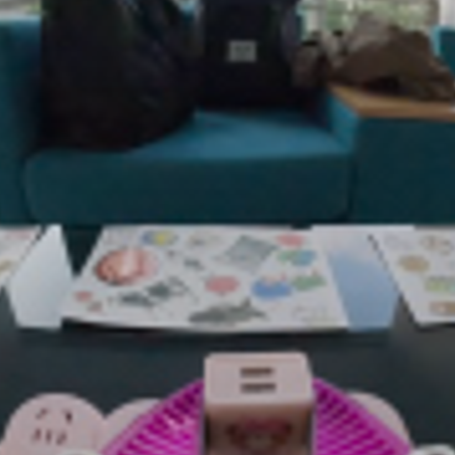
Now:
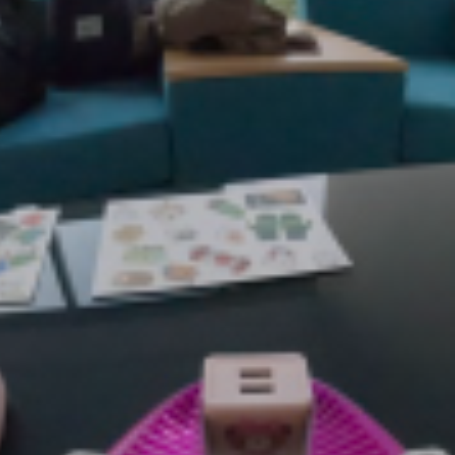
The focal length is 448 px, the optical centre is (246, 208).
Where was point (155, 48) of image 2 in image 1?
[317, 82]
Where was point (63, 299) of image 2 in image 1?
[383, 327]
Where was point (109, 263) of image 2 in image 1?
[411, 292]
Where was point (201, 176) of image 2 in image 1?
[375, 215]
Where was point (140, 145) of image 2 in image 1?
[322, 178]
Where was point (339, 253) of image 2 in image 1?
out of view
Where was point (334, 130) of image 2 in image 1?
out of view
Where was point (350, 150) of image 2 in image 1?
out of view
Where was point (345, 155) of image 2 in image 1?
out of view
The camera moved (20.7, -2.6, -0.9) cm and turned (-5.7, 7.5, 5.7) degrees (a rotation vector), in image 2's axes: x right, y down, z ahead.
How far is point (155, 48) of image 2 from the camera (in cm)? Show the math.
Same point in image 1: (317, 82)
Lens distortion: too large to triangulate
Depth ≈ 94.7 cm
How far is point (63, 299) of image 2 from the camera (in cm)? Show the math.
Same point in image 1: (383, 327)
Lens distortion: too large to triangulate
Depth ≈ 32.7 cm
